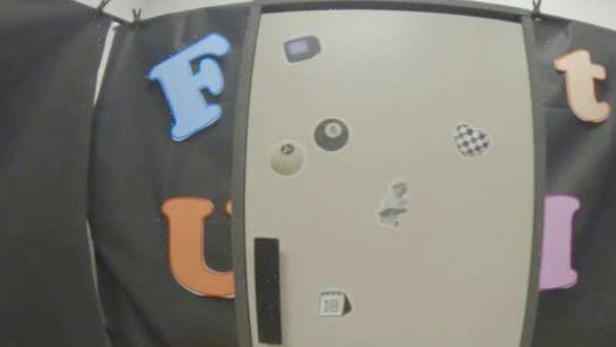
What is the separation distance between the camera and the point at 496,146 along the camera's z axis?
42.0 cm

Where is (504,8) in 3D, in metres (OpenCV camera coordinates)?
(0.257, -0.280, 0.432)

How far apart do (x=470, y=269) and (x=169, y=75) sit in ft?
3.54

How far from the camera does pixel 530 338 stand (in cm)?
38.2

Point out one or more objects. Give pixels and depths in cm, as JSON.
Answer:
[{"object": "shoe cabinet door", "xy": [387, 242], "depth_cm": 43.1}]

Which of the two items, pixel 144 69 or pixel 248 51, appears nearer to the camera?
pixel 248 51

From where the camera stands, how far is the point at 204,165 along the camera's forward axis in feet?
3.43

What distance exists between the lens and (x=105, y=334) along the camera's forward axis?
982 mm

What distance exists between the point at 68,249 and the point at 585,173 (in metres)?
1.51

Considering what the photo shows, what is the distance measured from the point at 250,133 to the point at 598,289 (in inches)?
40.25

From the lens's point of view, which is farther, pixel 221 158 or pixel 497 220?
pixel 221 158

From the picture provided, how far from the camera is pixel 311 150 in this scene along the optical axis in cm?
45.8

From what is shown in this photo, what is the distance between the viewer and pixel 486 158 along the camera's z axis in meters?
0.42

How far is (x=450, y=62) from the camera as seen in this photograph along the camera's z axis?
44.1 centimetres

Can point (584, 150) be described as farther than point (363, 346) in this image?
Yes

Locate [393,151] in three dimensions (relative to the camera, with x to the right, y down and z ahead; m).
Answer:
(0.100, -0.031, 0.441)

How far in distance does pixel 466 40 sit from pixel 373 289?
388mm

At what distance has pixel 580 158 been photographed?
85.5cm
